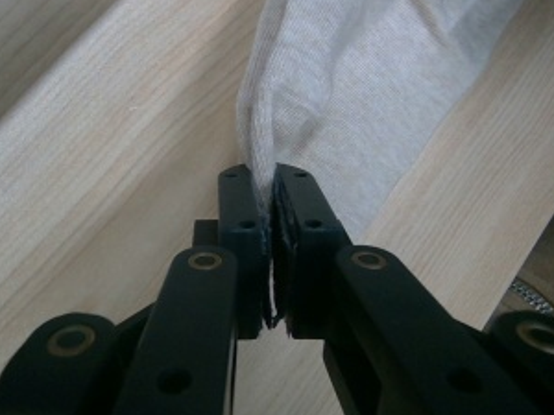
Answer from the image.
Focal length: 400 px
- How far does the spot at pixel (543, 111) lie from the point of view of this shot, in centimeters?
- 17.9 cm
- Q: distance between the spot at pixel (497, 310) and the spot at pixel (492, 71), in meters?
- 0.101 m
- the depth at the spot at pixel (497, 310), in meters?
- 0.184 m
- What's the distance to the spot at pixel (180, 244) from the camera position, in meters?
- 0.121 m
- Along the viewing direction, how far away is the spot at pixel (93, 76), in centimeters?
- 11.0 cm
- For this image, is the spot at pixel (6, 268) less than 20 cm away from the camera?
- yes
